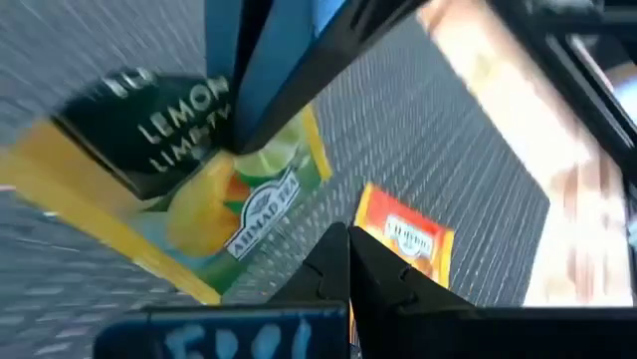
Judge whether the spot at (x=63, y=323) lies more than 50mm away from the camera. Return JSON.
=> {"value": true}
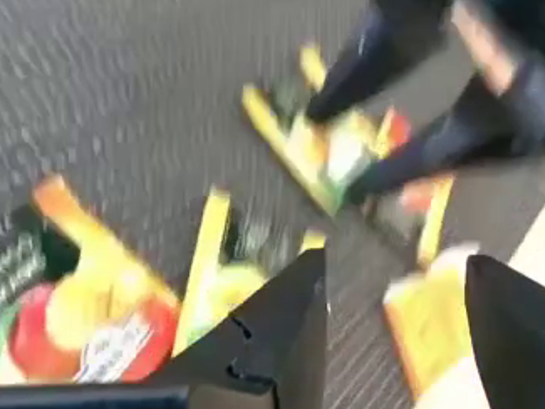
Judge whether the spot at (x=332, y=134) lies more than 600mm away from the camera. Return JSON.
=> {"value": false}
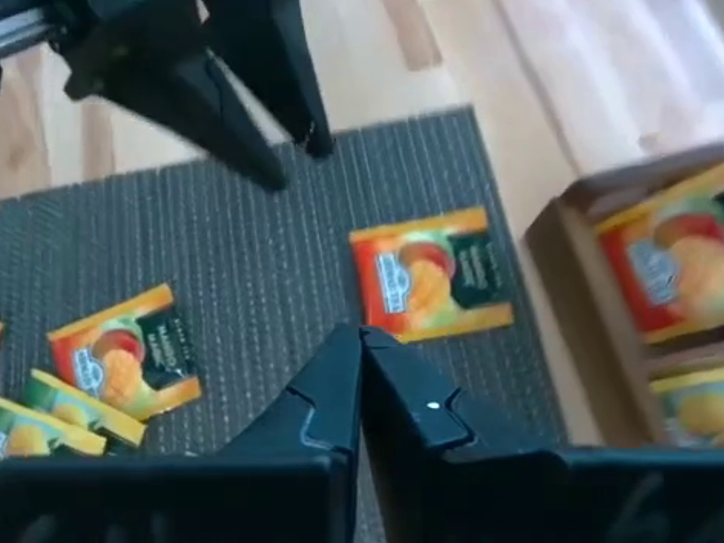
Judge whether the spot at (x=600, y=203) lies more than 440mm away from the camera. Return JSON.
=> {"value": false}
